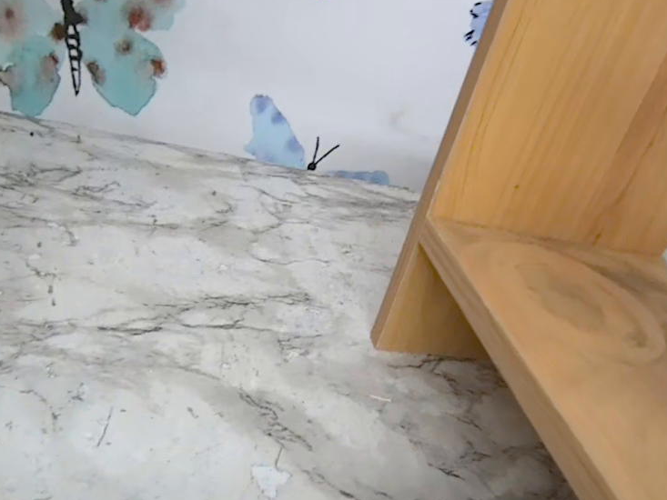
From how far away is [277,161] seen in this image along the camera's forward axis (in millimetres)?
535

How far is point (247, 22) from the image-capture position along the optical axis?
1.597 ft

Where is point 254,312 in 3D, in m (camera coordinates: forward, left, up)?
(0.336, 0.045, -0.033)

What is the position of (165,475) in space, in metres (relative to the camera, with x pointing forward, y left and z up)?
(0.226, 0.066, -0.082)

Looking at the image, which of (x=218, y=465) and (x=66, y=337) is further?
(x=66, y=337)

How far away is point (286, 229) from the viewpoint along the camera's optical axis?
1.406 ft

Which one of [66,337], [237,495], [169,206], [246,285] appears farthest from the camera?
[169,206]

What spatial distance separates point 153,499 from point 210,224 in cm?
21.4

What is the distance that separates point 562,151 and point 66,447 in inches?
9.91

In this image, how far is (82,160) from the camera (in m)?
0.42

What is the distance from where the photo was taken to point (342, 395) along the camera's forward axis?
0.30m

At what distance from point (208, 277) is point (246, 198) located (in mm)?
112

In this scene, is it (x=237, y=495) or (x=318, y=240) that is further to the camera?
(x=318, y=240)

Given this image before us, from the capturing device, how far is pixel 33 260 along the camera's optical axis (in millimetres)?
313

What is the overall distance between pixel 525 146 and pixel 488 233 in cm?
4.1

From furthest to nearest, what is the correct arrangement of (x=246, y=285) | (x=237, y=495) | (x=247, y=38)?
1. (x=247, y=38)
2. (x=246, y=285)
3. (x=237, y=495)

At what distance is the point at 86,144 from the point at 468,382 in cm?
31.4

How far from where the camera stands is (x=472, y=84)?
0.28m

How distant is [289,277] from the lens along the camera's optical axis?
1.238 ft

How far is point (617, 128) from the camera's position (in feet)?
1.00

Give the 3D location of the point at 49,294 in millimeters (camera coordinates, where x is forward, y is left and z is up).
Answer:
(295, 142, -21)

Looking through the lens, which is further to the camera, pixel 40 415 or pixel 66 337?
pixel 66 337

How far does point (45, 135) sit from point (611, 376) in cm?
39.6
